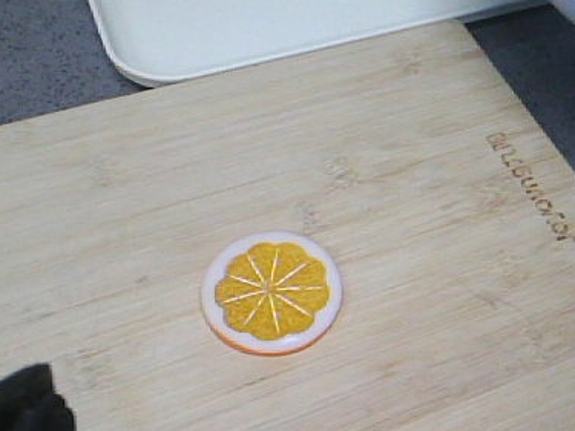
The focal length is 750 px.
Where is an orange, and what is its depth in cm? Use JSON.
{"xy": [273, 293], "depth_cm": 30.6}
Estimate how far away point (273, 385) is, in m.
0.29
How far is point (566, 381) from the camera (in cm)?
29.7
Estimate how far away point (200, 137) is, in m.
0.36
